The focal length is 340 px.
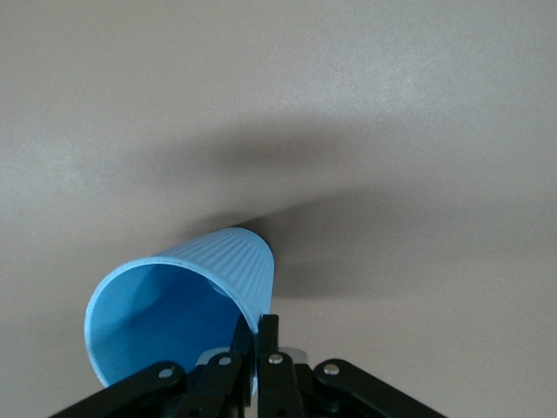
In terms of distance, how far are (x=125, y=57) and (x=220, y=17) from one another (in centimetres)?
7.3

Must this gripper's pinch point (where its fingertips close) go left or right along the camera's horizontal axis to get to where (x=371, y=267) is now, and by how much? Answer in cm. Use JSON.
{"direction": "right", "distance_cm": 7.8}

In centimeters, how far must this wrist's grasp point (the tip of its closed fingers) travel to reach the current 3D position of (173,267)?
7.8

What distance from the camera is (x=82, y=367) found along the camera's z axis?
12.11 inches

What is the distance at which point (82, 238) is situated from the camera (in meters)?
0.273

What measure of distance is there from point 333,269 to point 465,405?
15.7 cm

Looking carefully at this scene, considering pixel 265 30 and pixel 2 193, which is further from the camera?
pixel 2 193

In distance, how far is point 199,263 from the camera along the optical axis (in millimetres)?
145

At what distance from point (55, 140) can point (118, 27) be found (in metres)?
0.098

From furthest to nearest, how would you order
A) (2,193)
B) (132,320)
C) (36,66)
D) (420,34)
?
(2,193)
(36,66)
(420,34)
(132,320)

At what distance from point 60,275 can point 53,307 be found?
0.112 feet

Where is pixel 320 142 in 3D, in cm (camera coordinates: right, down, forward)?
(2.7, -4.7, 23.1)

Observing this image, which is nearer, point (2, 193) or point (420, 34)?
point (420, 34)

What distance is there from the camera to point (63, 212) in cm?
26.9

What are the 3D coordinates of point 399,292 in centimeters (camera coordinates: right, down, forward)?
(8.9, 6.1, 25.1)

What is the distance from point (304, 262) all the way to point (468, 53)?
175mm

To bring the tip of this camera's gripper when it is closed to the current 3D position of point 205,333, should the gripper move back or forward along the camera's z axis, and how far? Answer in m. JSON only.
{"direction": "forward", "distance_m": 0.055}

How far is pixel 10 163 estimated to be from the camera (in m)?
0.264

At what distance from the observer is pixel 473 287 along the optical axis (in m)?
0.244

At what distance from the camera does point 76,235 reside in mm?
273

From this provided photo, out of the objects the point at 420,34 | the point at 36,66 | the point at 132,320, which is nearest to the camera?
the point at 132,320

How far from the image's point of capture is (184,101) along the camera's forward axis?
0.235 meters

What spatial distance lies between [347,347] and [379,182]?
0.135m

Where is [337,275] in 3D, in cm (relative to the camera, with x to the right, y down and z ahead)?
(4.3, 4.9, 25.4)

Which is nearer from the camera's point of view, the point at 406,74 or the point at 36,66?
the point at 406,74

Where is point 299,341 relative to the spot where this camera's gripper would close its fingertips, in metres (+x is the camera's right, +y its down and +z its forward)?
(0.026, 0.047, 0.109)

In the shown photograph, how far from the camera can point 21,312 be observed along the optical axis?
11.82 inches
